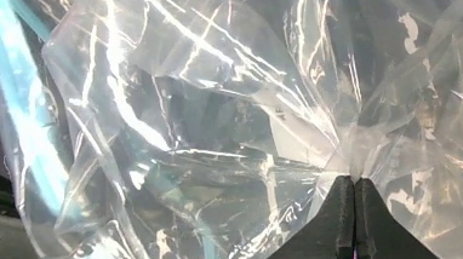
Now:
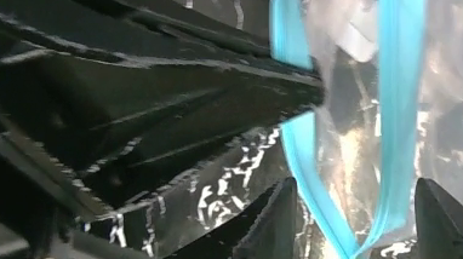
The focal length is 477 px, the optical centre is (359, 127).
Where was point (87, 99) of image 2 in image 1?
out of view
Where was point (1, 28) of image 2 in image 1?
moved
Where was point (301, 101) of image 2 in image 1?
moved
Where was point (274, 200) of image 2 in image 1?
on the gripper
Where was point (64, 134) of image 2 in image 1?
out of view
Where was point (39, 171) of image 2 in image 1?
out of view
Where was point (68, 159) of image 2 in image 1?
out of view
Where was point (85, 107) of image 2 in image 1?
out of view
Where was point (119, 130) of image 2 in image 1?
out of view
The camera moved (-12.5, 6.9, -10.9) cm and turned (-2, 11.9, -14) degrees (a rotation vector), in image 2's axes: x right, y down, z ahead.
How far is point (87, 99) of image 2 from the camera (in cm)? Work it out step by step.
In image 1: out of view, so can't triangulate
Estimated depth ≈ 13.3 cm
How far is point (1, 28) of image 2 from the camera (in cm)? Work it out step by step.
In image 1: it moved, so can't triangulate
Estimated depth ≈ 9.8 cm
